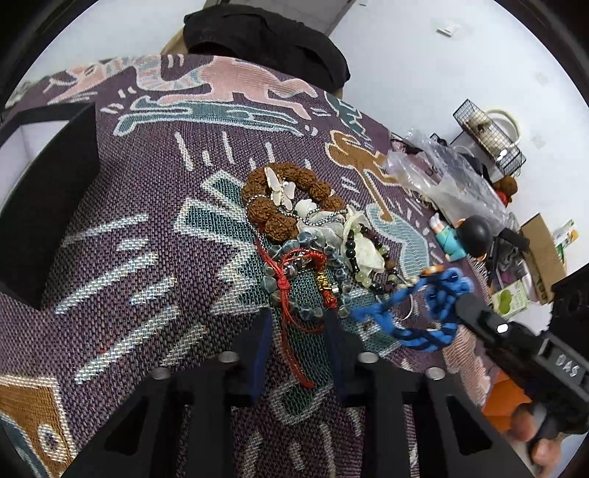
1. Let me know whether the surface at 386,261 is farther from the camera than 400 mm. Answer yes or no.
No.
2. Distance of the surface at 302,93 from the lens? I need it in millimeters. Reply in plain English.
The estimated depth of the surface at 302,93 from the camera is 325 mm.
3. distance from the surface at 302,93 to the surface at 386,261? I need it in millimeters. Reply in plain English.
The distance of the surface at 302,93 from the surface at 386,261 is about 326 mm.
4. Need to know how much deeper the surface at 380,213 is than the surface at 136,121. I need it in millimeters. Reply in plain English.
The surface at 380,213 sits deeper in the scene than the surface at 136,121, by 94 mm.
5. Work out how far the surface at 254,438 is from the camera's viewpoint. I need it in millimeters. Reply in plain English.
Seen from the camera, the surface at 254,438 lies at a depth of 86 mm.
